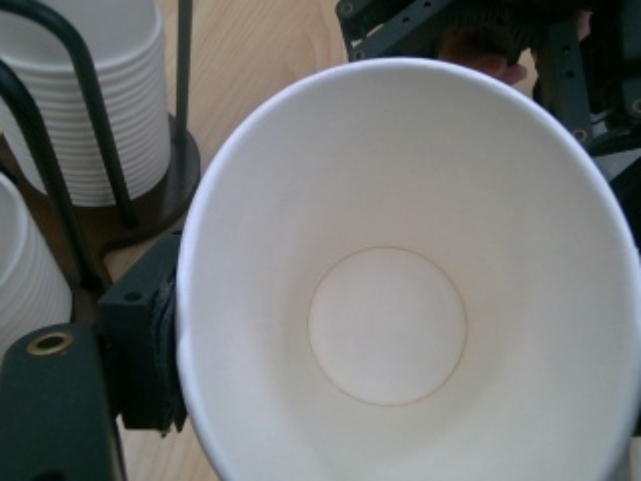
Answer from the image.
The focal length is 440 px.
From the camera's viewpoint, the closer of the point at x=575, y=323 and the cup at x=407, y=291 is the point at x=575, y=323.
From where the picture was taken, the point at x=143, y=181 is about 23.2 cm away.
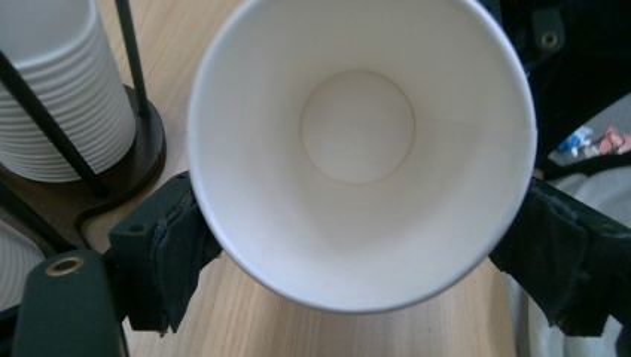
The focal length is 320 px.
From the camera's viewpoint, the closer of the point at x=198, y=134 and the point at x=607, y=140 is the point at x=198, y=134.
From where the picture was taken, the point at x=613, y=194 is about 28.1 cm away.
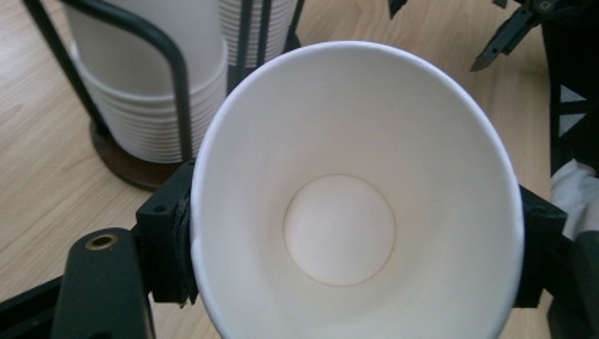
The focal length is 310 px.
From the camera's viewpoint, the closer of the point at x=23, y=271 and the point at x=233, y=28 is the point at x=23, y=271.
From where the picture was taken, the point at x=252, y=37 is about 23.0 cm away.
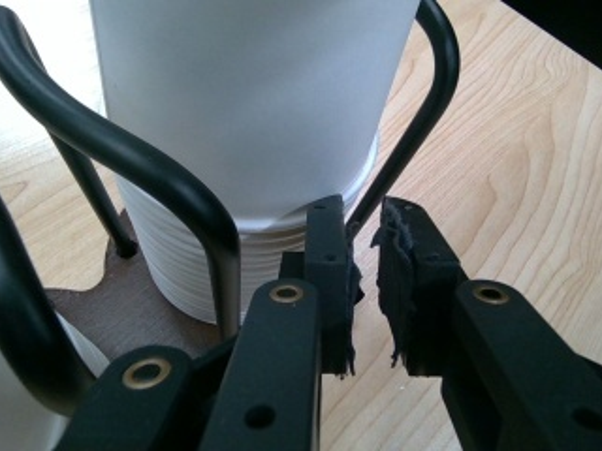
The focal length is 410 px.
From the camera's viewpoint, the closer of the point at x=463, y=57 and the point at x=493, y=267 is the point at x=493, y=267.
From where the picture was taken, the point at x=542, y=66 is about 33.0 cm away.
